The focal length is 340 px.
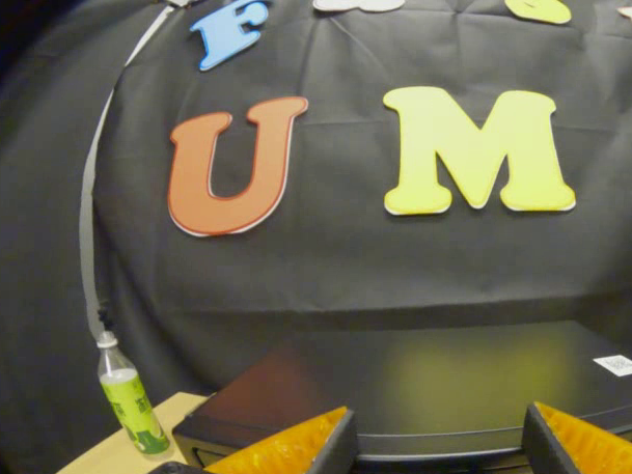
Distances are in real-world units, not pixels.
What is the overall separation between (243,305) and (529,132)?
2.053 ft

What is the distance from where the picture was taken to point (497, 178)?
20.16 inches

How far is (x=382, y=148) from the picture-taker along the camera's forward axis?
576mm

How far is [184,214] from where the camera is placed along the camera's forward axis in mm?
635

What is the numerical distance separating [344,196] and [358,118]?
18.0 centimetres

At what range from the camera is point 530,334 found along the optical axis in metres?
0.252

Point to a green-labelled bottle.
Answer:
[130,400]

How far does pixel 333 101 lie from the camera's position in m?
0.619

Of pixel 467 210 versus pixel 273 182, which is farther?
pixel 273 182

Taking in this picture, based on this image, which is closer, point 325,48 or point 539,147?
point 539,147

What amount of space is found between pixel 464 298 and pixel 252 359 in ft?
1.255

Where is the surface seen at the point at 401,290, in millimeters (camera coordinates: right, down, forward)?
(131, 96, 509)

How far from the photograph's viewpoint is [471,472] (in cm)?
10.4

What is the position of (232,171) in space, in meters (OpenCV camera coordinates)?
(-0.166, -0.143, 0.628)

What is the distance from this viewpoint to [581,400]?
121mm

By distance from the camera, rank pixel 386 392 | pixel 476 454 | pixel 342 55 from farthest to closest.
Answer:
pixel 342 55 > pixel 386 392 > pixel 476 454

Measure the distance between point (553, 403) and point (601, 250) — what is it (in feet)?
1.551

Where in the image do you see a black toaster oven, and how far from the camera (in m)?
(455,388), 0.176 m

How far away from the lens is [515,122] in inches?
20.82
